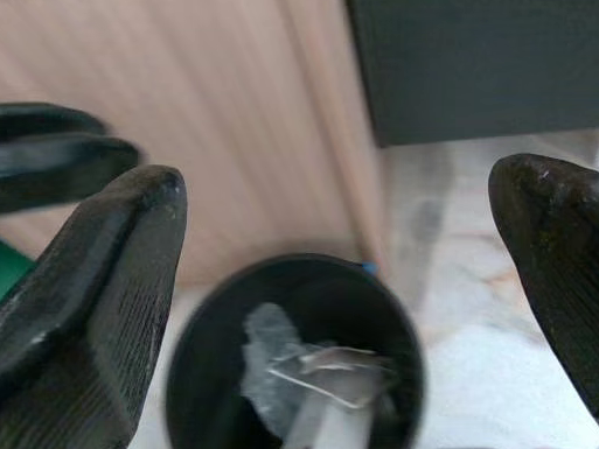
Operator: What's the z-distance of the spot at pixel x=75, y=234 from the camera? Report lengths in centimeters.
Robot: Looks like 6.7 cm.
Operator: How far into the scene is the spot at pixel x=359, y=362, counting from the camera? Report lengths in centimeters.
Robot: The camera is 70.0 cm from the spot at pixel x=359, y=362.
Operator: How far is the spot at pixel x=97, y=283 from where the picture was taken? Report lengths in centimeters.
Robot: Roughly 6.1 cm from the viewpoint.
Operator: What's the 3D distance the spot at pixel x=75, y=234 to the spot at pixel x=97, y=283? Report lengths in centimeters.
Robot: Roughly 1.0 cm.
